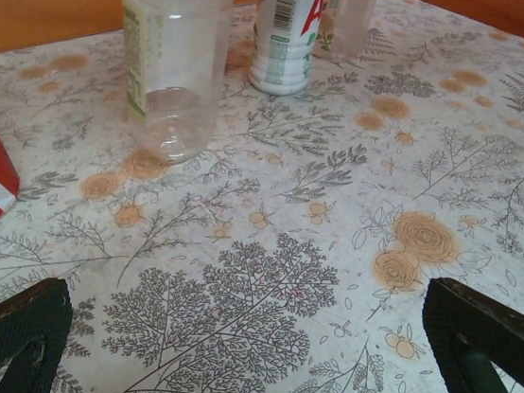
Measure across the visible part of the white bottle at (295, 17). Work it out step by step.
Actual size ≈ 6.0 cm
Endpoints: (257, 12), (320, 21)
Size in the image = √((320 − 257)² + (21 − 12)²) = 64 px
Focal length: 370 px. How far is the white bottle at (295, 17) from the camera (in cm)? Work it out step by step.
Distance = focal length × actual size / size in the image = 370 × 6.0 / 64 = 34.7 cm
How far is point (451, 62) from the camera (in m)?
0.481
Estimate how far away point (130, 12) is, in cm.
24.4
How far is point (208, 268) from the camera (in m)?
0.235
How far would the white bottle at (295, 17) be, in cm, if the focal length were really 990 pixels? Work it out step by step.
Distance = focal length × actual size / size in the image = 990 × 6.0 / 64 = 92.8 cm
